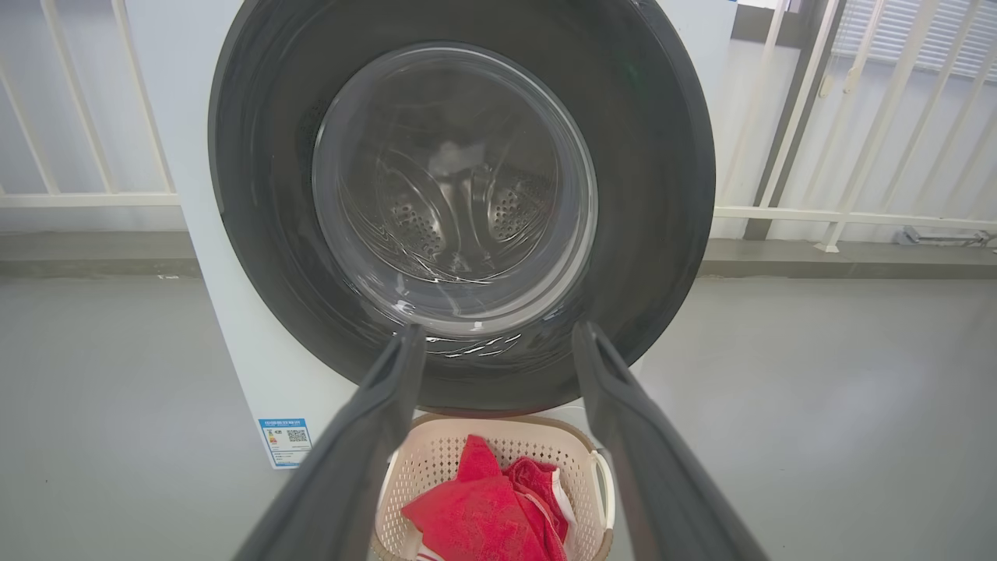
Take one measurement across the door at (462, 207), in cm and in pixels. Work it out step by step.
True size ~ 45.7 cm
Edges: (219, 207), (713, 207)
Size in the image = 713 - 219 = 494 px
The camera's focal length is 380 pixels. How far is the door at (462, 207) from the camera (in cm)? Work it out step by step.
Depth = focal length * true size / size in the image = 380 * 45.7 / 494 = 35.2 cm
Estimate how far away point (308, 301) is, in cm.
43.3
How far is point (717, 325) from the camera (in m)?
1.086
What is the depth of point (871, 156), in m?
1.250
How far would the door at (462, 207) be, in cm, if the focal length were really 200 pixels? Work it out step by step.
Depth = focal length * true size / size in the image = 200 * 45.7 / 494 = 18.5 cm
